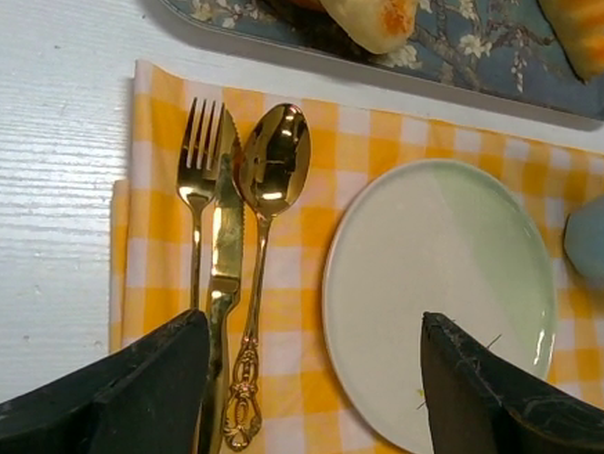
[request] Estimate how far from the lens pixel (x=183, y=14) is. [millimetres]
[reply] 319 mm.
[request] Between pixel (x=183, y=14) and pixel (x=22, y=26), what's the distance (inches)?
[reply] 3 in.
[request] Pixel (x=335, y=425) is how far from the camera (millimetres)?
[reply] 335 mm.
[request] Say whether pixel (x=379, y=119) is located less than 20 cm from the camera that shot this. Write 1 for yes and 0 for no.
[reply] 0
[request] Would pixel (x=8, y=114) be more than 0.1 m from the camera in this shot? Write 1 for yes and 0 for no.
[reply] 1
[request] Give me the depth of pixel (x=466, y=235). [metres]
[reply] 0.40 m.
